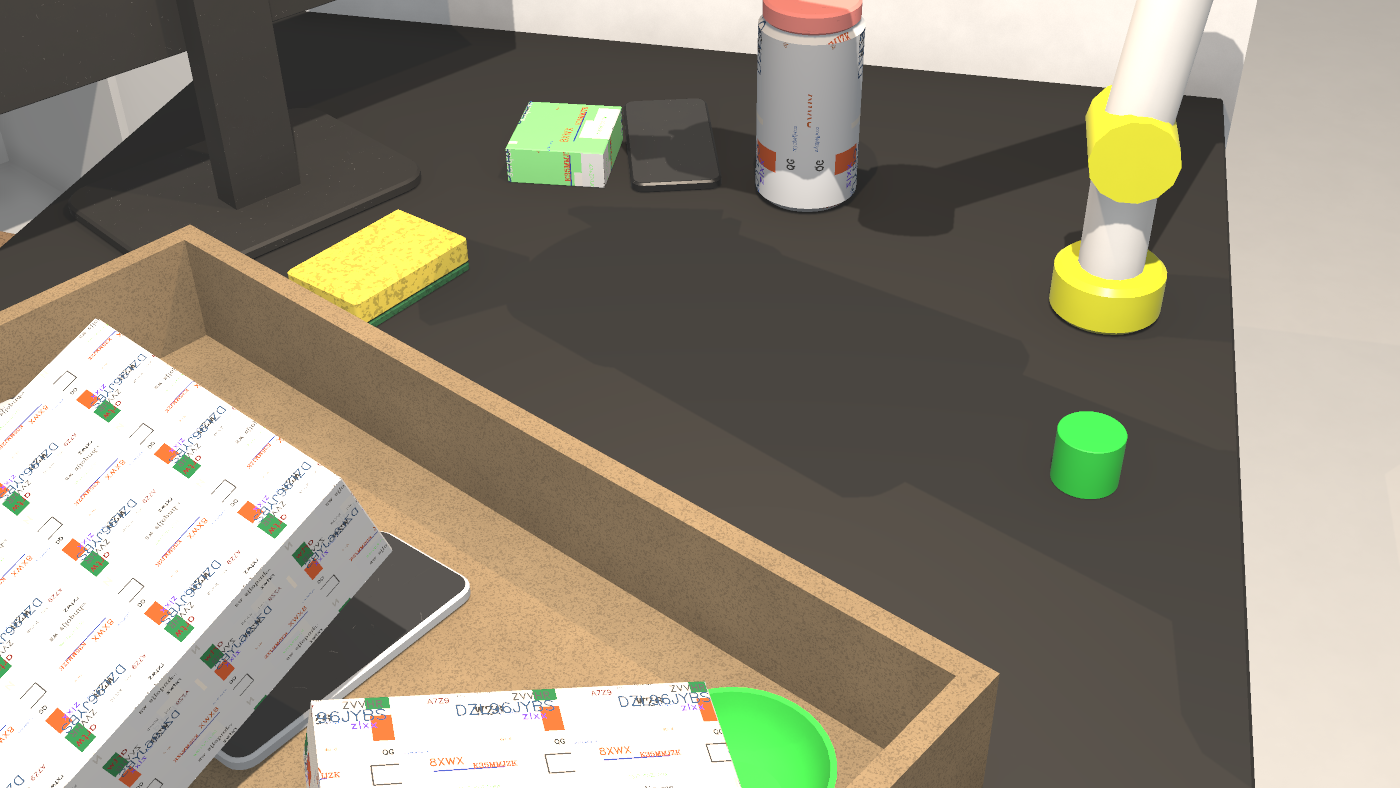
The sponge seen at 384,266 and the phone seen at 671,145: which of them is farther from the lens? the phone
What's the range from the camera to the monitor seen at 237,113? 111.9 centimetres
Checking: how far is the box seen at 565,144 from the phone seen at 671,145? 9.0 centimetres
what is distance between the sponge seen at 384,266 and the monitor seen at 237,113 17.3 centimetres
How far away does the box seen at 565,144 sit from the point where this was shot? 118.9 centimetres
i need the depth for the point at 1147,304 102.0 centimetres
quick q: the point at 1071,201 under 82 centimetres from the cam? no
